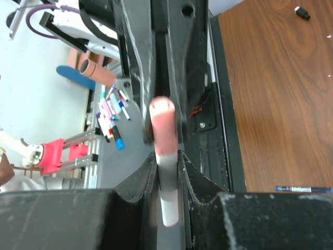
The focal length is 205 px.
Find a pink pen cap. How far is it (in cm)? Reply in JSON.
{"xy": [162, 127], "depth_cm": 10.2}
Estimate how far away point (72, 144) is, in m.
0.92
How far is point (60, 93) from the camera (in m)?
2.30
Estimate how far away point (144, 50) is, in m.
0.12
